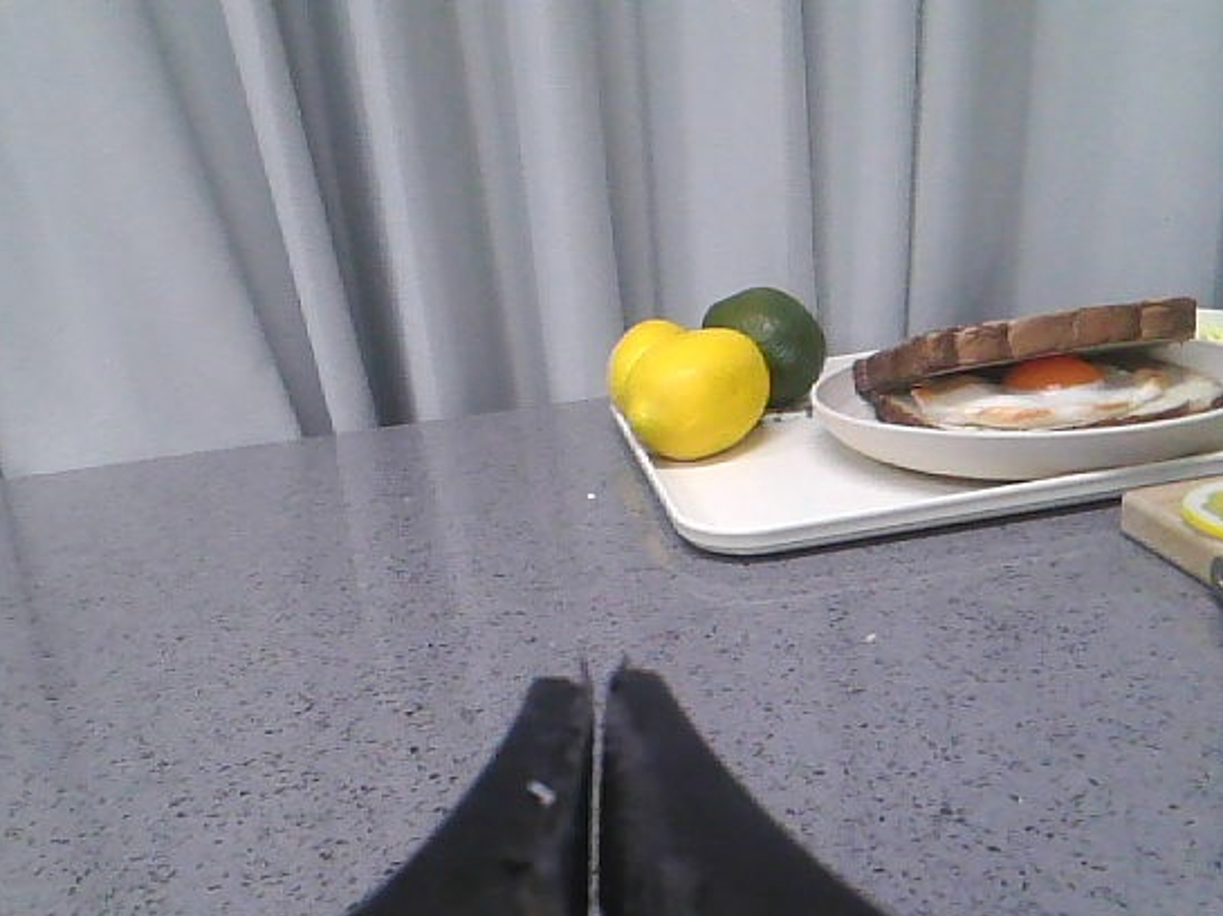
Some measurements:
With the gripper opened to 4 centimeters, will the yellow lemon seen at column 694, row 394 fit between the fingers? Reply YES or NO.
NO.

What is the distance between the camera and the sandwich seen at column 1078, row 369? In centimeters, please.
About 49.7 centimeters.

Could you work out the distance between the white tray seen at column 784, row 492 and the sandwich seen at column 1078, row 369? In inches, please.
About 5.6 inches.

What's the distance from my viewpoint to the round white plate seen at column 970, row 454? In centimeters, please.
About 44.7 centimeters.

